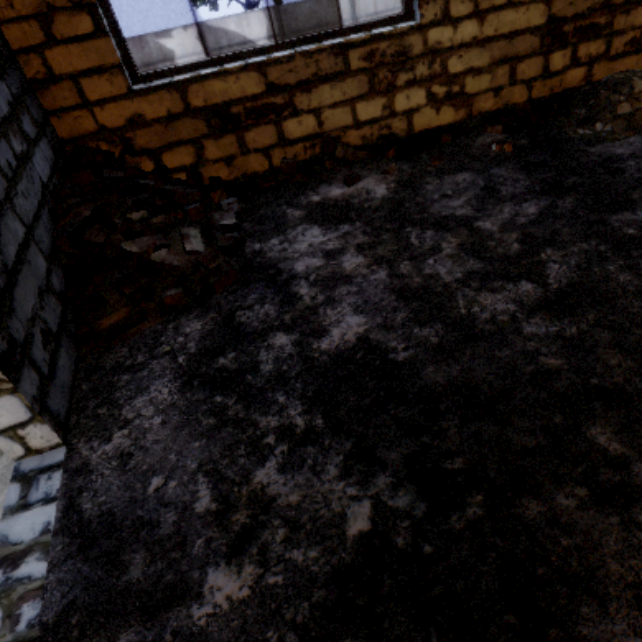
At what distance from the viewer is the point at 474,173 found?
511cm

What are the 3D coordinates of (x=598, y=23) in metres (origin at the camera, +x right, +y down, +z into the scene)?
(3.15, -3.33, 5.92)

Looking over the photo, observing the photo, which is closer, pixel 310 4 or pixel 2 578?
pixel 2 578

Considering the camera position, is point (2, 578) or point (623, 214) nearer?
point (2, 578)

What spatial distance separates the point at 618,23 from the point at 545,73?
37.4 inches

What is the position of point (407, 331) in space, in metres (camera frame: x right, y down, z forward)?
(0.59, 0.08, 3.50)

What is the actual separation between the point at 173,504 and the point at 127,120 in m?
4.09

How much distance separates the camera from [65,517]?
9.52 ft

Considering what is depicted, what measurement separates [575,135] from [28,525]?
18.6 ft

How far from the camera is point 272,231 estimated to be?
16.3ft

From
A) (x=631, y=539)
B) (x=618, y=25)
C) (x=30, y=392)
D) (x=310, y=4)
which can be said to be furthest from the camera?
(x=310, y=4)

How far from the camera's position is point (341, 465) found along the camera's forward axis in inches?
109

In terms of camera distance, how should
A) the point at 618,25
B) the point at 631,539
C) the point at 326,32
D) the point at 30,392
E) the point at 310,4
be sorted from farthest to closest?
the point at 310,4
the point at 618,25
the point at 326,32
the point at 30,392
the point at 631,539

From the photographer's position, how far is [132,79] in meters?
5.45

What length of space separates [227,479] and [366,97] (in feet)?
14.8

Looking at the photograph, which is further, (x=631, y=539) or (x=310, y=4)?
(x=310, y=4)

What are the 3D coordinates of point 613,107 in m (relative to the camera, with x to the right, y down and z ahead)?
(3.04, -2.18, 5.33)

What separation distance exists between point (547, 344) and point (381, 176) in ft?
9.57

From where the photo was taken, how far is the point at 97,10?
4.99m

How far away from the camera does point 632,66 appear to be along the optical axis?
20.6 feet

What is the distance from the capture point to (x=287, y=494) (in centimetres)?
270

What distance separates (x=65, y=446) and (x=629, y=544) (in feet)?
10.3

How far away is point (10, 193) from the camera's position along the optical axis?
3.90 meters
